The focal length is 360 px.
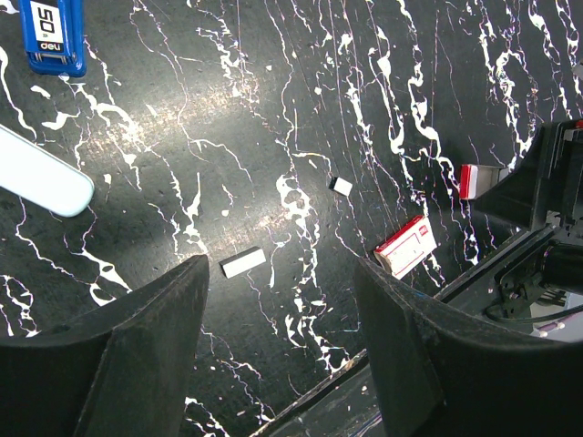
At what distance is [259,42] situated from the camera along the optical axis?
0.290 meters

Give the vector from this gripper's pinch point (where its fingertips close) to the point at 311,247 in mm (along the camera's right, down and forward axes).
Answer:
(26, 6, 182)

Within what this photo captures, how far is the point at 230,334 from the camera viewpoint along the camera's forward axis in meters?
0.307

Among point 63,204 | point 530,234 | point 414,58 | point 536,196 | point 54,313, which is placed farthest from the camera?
point 530,234

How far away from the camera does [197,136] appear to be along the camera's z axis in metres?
0.278

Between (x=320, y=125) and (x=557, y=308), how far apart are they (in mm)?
457

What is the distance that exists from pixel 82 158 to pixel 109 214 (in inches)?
1.67

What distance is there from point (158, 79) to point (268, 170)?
0.109 m

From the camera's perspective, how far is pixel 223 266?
29.1 cm

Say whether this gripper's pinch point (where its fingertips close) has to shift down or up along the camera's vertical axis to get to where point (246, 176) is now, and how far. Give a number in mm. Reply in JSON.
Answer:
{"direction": "up", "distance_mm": 56}

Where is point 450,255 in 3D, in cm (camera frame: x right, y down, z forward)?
(19.1, 3.9, 40.9)

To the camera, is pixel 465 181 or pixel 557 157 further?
pixel 465 181

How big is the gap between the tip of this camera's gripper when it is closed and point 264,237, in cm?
16.2

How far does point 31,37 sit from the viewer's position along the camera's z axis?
202mm

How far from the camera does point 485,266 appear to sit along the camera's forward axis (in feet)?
1.439

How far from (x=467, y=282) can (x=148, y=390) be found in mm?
431

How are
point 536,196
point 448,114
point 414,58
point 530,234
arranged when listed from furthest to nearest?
point 530,234
point 448,114
point 414,58
point 536,196

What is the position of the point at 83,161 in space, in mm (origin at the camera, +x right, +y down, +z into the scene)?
(-141, -42, 247)

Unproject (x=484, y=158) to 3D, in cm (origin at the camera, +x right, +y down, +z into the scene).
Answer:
(23.4, -7.3, 41.6)

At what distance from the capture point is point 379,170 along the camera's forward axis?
354mm

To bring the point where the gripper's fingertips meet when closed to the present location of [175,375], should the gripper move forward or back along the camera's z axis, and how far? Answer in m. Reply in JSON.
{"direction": "back", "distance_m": 0.046}

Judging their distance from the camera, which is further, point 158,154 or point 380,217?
point 380,217

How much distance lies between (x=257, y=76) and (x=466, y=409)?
28.2 centimetres

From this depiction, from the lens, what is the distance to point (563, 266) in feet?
1.463

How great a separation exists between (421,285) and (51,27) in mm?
390

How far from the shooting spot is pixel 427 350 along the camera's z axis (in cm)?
7.3
